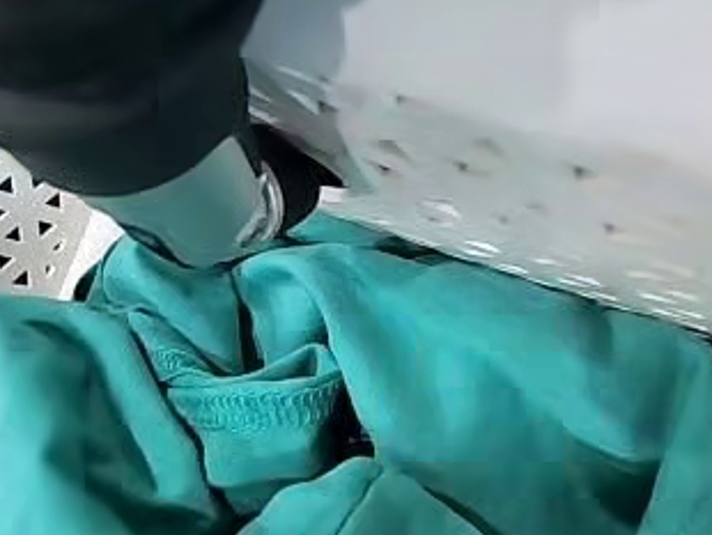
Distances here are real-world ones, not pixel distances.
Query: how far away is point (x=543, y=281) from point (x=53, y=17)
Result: Around 10.5 centimeters
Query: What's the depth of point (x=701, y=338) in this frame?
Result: Around 13.8 centimeters
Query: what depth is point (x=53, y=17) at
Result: Around 6.1 centimeters
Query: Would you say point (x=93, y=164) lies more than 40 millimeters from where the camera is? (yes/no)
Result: Yes
